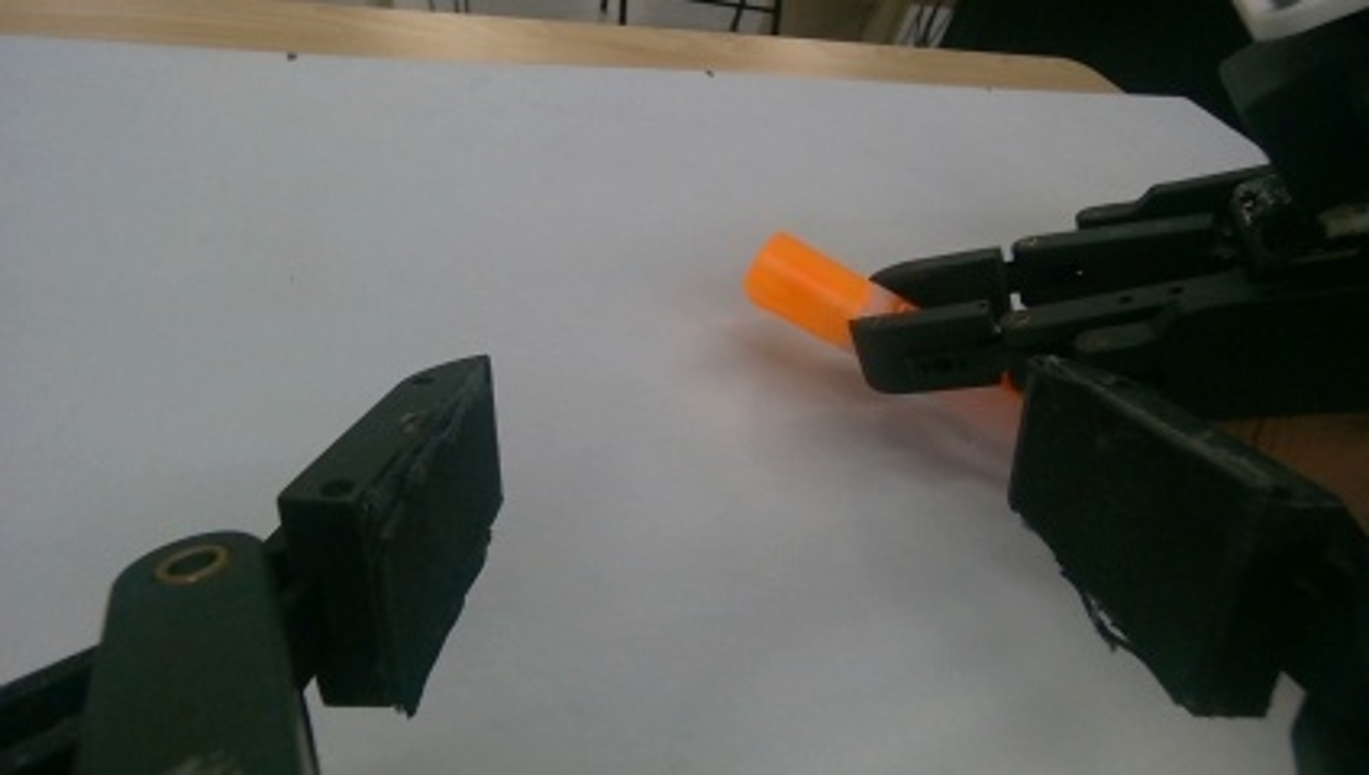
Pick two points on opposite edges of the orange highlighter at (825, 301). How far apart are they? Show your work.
Physical size ≈ 2.3 cm
Endpoints: (811, 332), (844, 265)
Size in the image = √((844 - 811)² + (332 - 265)²) = 75 px
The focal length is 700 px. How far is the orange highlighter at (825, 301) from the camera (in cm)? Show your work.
Distance from the camera = focal length × physical size / size in the image = 700 × 2.3 / 75 = 21.5 cm
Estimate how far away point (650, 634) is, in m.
0.166
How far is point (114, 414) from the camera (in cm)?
17.4
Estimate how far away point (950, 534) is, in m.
0.206
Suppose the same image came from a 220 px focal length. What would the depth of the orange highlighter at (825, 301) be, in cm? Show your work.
Distance from the camera = focal length × physical size / size in the image = 220 × 2.3 / 75 = 6.7 cm
